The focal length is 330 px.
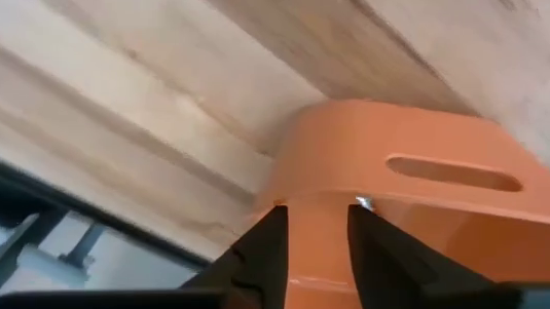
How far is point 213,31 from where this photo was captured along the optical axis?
0.515ft

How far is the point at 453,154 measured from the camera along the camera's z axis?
0.128 metres

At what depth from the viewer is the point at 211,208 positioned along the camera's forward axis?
24.3cm

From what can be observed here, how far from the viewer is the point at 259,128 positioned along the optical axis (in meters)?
0.190

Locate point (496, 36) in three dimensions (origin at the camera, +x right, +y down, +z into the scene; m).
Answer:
(0.096, -0.051, 0.141)

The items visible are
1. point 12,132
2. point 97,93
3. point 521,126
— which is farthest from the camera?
point 12,132

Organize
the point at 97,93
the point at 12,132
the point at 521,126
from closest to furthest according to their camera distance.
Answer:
the point at 521,126 → the point at 97,93 → the point at 12,132

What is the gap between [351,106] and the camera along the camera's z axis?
6.33 inches

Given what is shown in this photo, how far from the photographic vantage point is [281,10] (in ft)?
0.482

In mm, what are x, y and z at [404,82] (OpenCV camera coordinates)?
(63, -35, 160)

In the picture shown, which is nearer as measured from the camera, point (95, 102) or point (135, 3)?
point (135, 3)

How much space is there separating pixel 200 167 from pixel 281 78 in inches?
3.32

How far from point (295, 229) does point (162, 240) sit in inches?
4.81

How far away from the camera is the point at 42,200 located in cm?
25.0

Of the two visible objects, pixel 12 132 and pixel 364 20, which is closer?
pixel 364 20

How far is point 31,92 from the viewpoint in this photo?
0.195m

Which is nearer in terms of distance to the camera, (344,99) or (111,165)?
(344,99)

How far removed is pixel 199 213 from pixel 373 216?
0.583 ft

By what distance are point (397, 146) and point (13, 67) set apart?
202 mm

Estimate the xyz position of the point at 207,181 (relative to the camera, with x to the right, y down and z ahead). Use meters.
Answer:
(-0.045, 0.018, 0.225)

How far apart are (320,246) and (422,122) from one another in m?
0.122

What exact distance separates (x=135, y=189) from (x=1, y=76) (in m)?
0.099

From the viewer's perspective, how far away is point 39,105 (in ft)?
0.657
